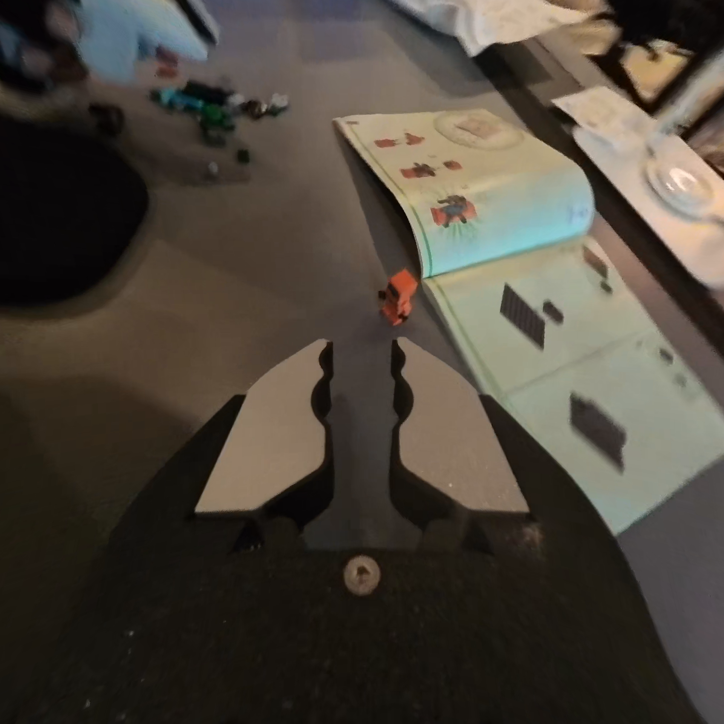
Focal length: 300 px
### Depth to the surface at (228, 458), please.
7.4 cm

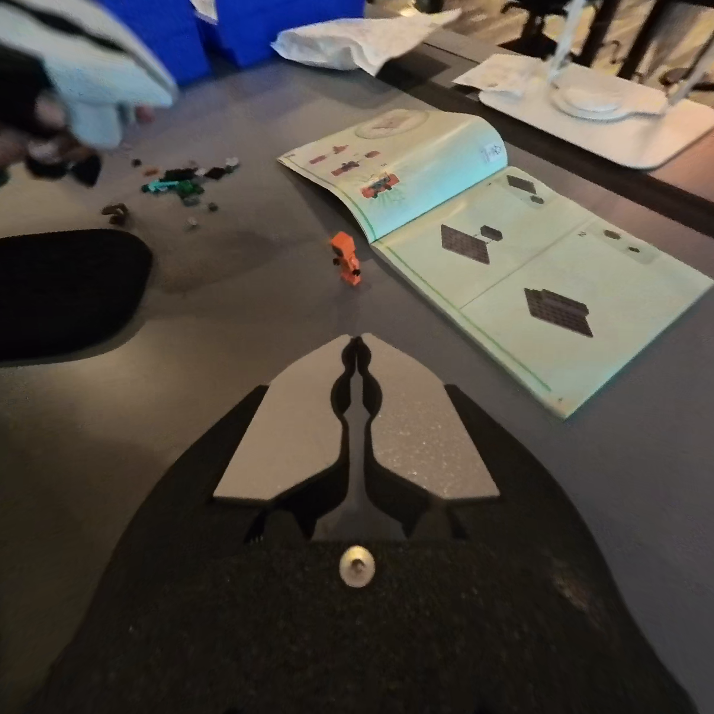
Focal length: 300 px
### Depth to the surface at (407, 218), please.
27.4 cm

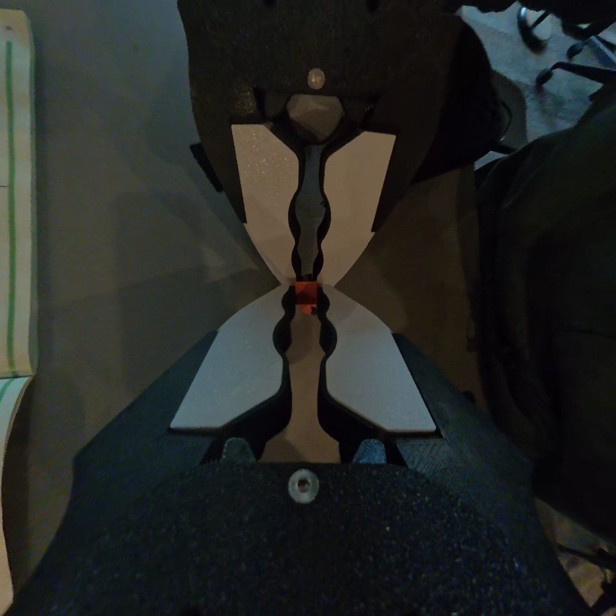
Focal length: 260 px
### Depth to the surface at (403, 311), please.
22.0 cm

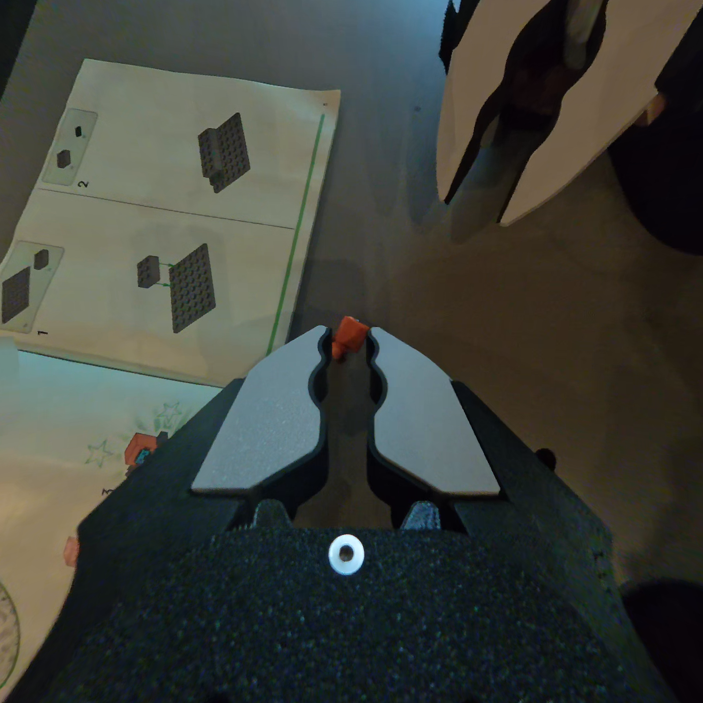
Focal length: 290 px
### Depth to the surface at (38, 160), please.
19.1 cm

